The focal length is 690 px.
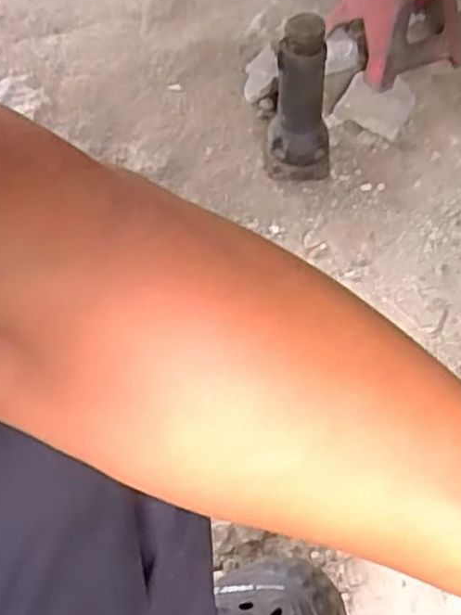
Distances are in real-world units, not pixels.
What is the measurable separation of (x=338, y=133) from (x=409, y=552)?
88.3 centimetres

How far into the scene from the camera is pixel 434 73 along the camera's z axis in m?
1.033

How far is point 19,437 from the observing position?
19.7 centimetres

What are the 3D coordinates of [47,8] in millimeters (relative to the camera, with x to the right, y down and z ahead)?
(-289, -477, 1199)

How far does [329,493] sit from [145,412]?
5.5 centimetres

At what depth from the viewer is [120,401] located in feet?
0.548

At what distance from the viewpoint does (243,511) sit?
0.191 m

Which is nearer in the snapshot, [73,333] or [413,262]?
[73,333]

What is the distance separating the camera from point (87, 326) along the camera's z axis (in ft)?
0.526

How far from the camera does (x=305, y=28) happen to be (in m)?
0.804

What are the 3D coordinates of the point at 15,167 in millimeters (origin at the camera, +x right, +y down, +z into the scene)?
(-46, -30, 160)

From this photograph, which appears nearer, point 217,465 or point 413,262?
point 217,465

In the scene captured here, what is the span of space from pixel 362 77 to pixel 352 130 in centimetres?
8.0

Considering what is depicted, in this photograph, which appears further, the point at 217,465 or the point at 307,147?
the point at 307,147

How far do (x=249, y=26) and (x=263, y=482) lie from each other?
108.4 cm

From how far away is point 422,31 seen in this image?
1.132 metres

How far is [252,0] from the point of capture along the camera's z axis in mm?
1245

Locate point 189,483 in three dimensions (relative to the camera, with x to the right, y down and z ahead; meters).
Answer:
(-0.011, 0.047, 0.181)

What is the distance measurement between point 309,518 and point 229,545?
0.485 meters

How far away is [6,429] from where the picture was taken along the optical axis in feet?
0.645

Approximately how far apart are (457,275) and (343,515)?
0.696m
